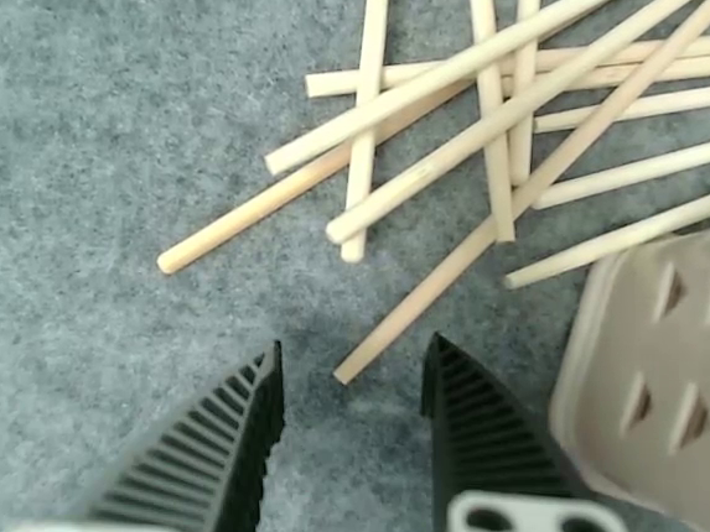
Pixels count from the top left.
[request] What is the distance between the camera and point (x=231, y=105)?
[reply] 12.1 cm
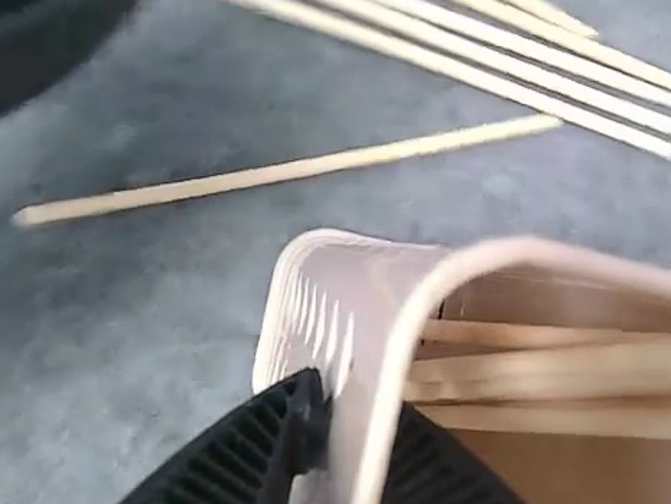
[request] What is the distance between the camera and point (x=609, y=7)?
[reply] 26.7 cm
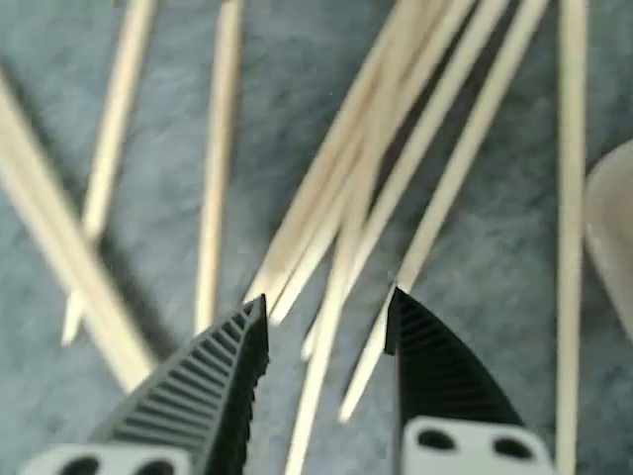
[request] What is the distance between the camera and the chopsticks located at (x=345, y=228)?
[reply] 13.7 cm
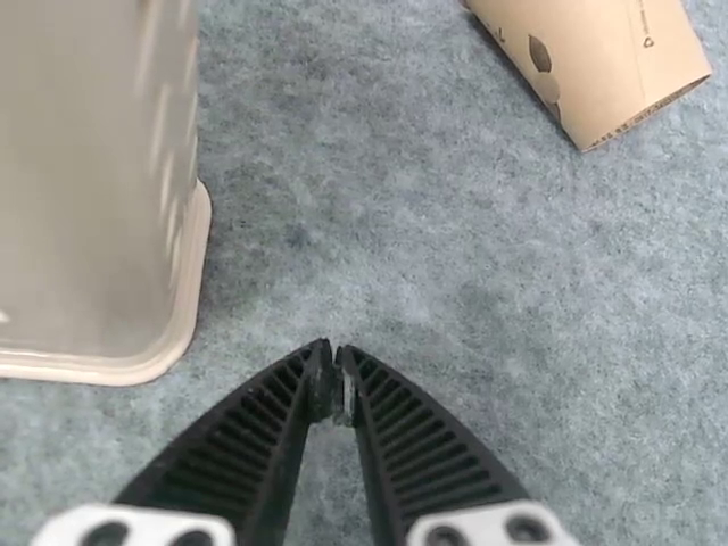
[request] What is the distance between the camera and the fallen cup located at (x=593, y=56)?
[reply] 19.3 cm
